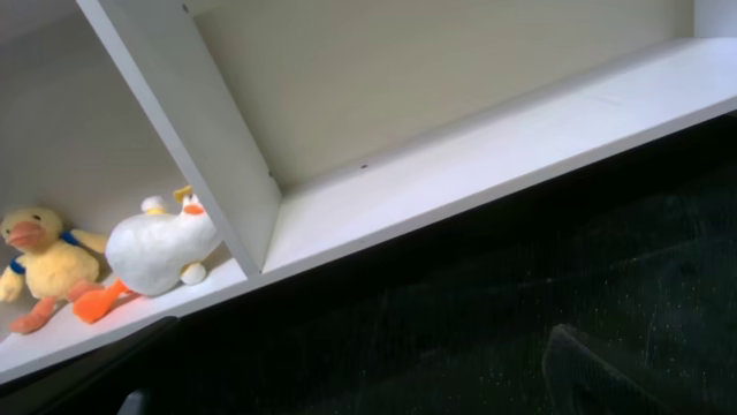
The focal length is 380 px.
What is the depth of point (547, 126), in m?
0.370
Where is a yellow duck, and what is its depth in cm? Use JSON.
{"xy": [58, 265], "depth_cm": 40.7}
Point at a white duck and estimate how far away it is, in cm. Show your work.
Position in the image: (162, 242)
Edge pixels: (126, 219), (155, 295)
Size in the image = √((155 - 126)² + (295 - 219)²) = 81 px
True size ≈ 7.5 cm
Depth = focal length × true size / size in the image = 380 × 7.5 / 81 = 35.2 cm
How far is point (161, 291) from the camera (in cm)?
35.3
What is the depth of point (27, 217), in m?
0.414
